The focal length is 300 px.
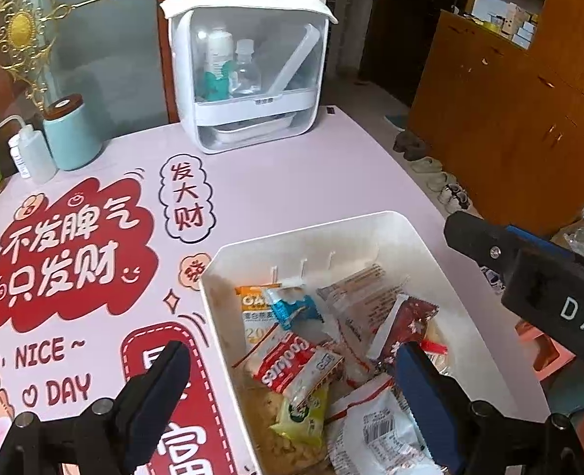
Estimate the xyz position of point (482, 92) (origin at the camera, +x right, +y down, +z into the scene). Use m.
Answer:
(1.115, -0.887, 1.390)

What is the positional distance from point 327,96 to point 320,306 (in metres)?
2.52

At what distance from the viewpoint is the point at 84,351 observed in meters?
0.28

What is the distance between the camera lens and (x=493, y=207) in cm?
154.5

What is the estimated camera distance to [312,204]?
1.554 feet

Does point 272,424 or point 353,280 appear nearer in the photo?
point 272,424

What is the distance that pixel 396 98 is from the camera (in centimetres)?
267.7

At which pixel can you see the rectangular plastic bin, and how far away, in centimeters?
[383,227], 36.2 centimeters

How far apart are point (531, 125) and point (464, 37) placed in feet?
2.25

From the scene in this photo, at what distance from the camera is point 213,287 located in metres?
0.32

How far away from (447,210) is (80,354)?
1820mm

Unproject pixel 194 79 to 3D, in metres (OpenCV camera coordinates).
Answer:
(-0.149, -0.249, 0.413)

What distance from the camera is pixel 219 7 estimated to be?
1.139 ft

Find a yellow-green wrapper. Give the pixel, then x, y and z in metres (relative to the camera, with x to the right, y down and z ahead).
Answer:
(299, 417), at (0.007, 0.154, 0.229)

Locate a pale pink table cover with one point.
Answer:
(291, 187)

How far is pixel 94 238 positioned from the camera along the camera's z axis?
1.287 feet

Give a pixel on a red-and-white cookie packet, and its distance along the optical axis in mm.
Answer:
(278, 363), 254 mm

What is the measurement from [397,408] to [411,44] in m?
2.95

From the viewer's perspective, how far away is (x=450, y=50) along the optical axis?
4.837ft

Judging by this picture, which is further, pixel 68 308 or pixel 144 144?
pixel 144 144

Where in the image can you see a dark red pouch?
(410,321)

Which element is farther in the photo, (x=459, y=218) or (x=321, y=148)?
(x=321, y=148)

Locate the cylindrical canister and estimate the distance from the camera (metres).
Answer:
[71,135], 0.444 metres
